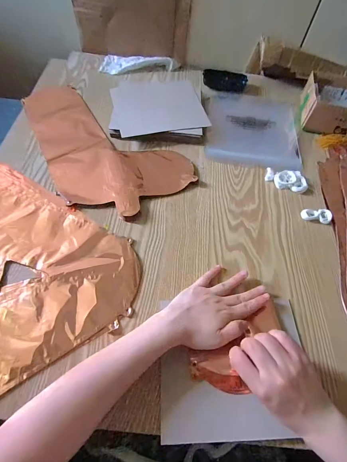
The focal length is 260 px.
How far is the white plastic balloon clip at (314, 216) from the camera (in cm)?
46.1
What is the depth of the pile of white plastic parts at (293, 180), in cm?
49.3
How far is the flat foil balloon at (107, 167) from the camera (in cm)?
52.3
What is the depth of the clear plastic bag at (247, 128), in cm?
57.8
